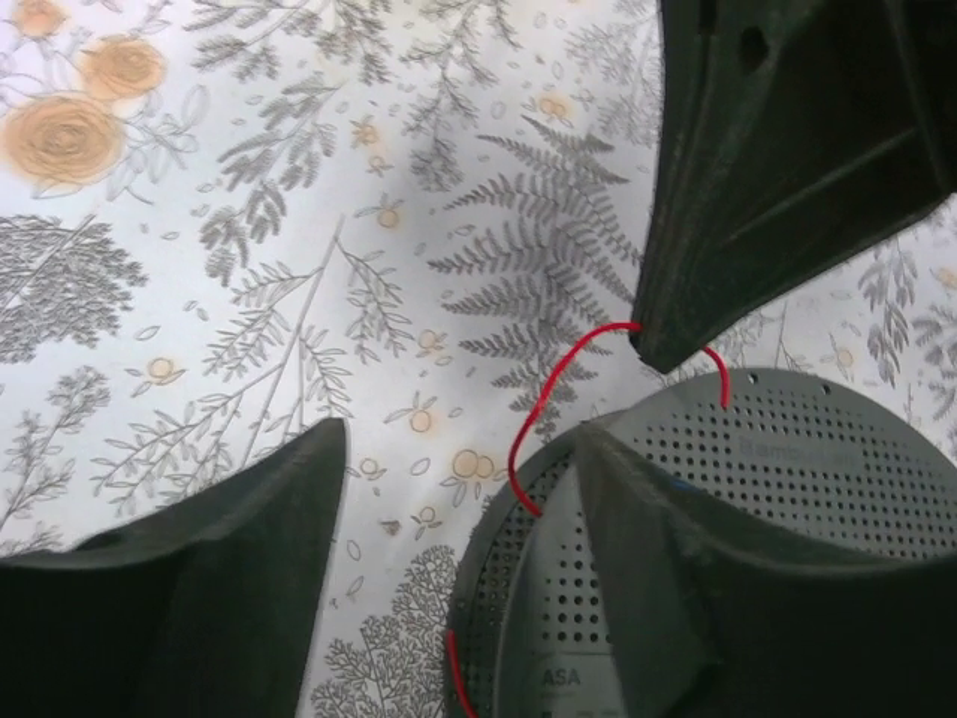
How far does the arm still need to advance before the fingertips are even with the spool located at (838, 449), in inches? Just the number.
0.9
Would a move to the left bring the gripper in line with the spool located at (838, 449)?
no
